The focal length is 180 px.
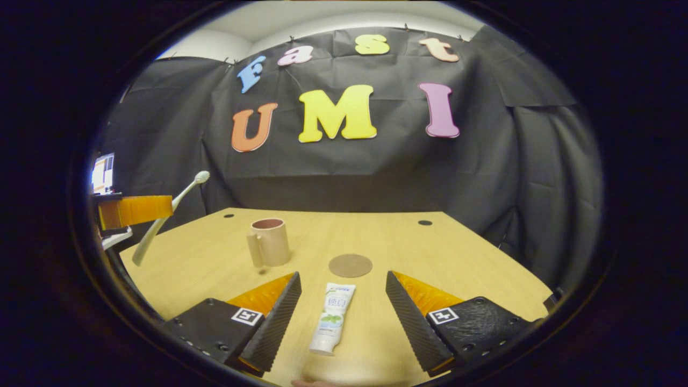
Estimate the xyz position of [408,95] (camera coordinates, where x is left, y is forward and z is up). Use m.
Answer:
(-0.273, 0.596, 0.507)

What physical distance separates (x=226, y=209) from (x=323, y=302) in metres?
0.889

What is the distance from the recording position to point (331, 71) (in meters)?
0.688

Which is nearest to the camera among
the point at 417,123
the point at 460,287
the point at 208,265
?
the point at 460,287

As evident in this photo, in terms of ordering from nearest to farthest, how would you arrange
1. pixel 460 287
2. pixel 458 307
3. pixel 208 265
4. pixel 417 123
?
pixel 458 307 → pixel 460 287 → pixel 208 265 → pixel 417 123

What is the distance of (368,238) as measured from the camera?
1.554 feet

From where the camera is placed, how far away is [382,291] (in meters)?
0.248

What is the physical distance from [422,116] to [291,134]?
1.956 ft

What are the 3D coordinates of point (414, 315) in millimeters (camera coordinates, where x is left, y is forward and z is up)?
(-39, 71, -77)

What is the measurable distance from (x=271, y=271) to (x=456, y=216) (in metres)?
0.731

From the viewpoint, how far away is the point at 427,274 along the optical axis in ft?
0.912

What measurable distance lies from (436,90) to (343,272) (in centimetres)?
83.8

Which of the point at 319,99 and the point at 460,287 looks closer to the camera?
the point at 460,287

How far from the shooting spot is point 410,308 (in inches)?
3.09

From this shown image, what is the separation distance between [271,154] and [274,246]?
63.0 cm

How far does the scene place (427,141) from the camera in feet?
1.988

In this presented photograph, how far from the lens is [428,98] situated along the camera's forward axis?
1.832ft

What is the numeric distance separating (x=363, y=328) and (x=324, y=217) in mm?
540

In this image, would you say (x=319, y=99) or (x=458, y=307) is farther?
(x=319, y=99)

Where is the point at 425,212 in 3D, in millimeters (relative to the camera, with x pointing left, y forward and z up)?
(-344, 698, -74)

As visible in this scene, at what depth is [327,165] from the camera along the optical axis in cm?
72.8

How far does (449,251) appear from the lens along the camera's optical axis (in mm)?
354
